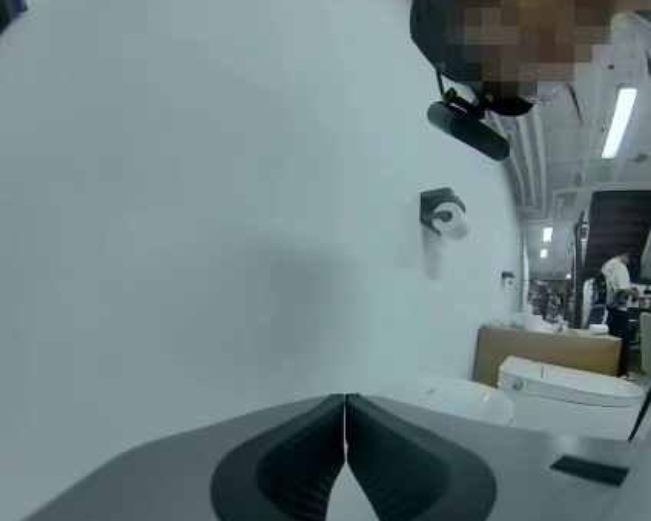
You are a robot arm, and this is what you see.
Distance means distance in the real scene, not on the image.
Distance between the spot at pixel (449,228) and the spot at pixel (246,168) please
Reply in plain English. Best guess: 55.6 centimetres.
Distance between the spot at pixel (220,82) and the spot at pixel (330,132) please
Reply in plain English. Best guess: 22.3 centimetres.
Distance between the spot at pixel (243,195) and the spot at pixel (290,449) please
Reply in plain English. Best guess: 32.0 centimetres.
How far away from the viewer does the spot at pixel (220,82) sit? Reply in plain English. I'd estimate 29.5 centimetres.
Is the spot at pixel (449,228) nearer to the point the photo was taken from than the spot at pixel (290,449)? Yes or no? No
